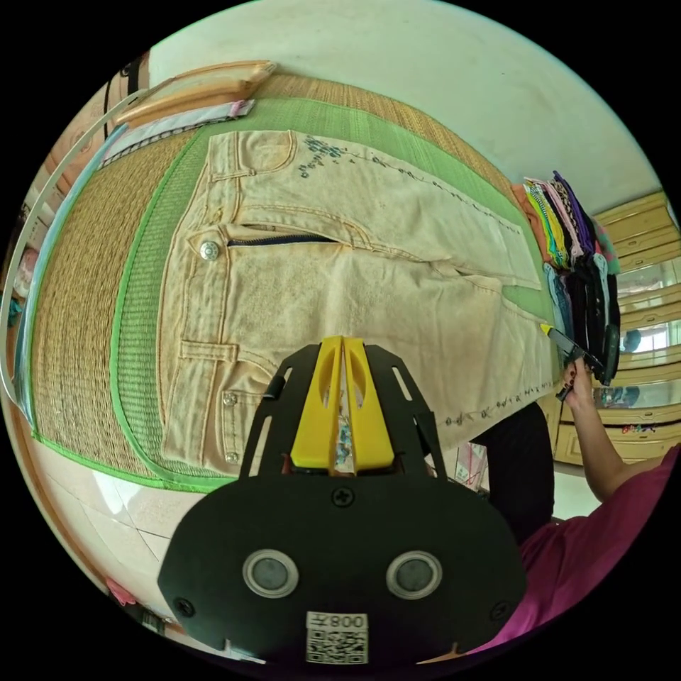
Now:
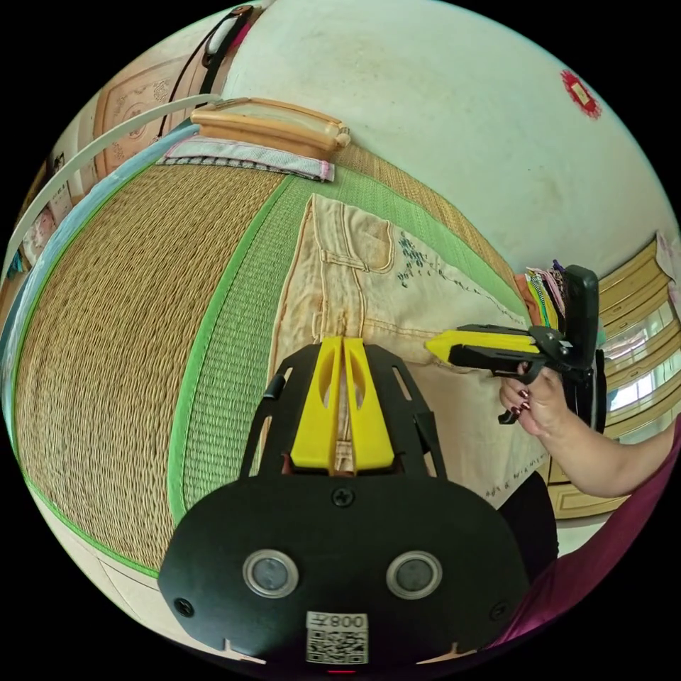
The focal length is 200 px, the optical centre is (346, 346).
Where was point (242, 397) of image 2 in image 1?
[146, 308]
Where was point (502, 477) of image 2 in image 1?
[474, 400]
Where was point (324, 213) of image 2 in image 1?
[219, 144]
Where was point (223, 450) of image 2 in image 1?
[136, 350]
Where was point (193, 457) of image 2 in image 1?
[121, 360]
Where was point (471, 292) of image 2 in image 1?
[424, 184]
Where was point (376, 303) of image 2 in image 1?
[260, 203]
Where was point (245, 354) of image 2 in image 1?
[149, 276]
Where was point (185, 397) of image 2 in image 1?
[116, 319]
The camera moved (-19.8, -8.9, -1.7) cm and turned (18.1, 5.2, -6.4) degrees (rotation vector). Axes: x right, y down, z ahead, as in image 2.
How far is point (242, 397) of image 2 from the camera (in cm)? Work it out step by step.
In image 1: (146, 308)
Lens distortion: too large to triangulate
Depth by eye ≈ 21.2 cm
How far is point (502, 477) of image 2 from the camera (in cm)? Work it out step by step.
In image 1: (474, 400)
Lens distortion: too large to triangulate
Depth by eye ≈ 38.4 cm
